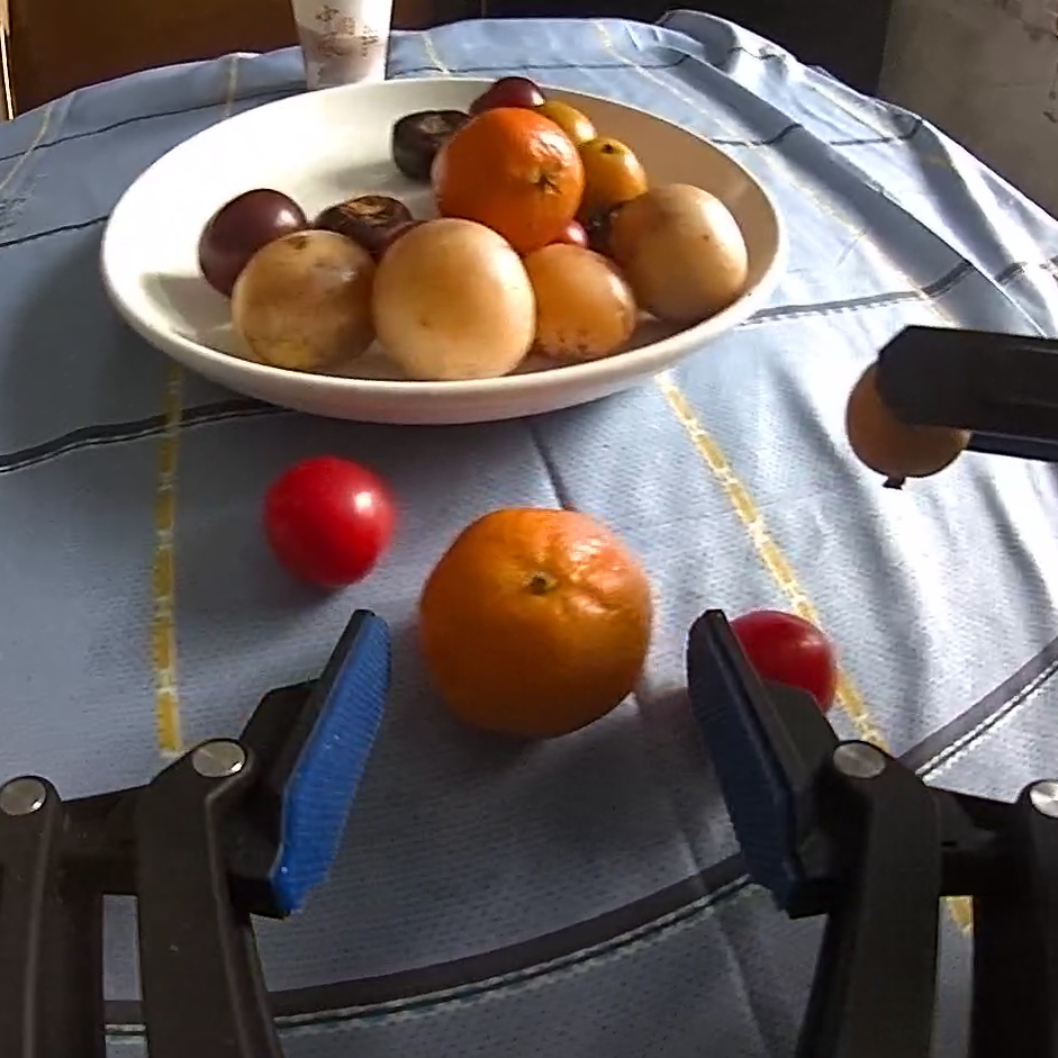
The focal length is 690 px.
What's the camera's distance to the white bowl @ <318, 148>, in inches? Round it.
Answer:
12 in
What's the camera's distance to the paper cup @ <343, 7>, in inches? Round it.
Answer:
14 in
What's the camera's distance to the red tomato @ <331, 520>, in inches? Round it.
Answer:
6 in
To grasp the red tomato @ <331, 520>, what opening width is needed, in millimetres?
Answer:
30 mm
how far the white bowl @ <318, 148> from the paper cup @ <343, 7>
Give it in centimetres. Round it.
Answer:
14 cm
